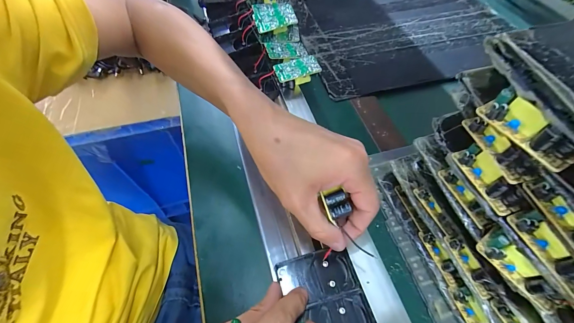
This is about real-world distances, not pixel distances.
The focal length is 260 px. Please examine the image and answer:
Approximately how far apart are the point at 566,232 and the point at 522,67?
115 millimetres

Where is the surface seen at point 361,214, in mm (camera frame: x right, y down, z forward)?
(64, 45, 222)

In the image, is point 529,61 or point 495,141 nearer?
point 529,61

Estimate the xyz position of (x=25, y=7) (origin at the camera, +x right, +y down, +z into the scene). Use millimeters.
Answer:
(-211, -124, 211)

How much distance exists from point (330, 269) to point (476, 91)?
0.206m

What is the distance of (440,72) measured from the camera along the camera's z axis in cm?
49.5

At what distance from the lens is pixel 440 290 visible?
0.955ft

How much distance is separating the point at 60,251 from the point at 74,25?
251mm

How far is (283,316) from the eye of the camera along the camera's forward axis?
7.44 inches

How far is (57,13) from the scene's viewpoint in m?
0.225

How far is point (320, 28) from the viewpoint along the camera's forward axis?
1.871ft

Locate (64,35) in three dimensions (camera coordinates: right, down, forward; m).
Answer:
(-0.198, -0.112, 0.232)

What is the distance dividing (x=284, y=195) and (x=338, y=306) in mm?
122

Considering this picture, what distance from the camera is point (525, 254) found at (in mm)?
200

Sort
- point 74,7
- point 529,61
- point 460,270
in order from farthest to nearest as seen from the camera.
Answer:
point 460,270
point 74,7
point 529,61

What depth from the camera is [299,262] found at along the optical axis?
272mm

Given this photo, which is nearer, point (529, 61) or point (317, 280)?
point (529, 61)

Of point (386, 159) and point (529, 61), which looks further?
point (386, 159)

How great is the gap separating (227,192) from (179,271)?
15.0 centimetres

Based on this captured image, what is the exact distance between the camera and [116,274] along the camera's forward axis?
35.1cm

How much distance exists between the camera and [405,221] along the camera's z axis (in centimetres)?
33.2

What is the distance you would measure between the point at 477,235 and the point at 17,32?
0.424m

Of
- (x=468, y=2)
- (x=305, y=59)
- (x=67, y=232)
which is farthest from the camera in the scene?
(x=468, y=2)
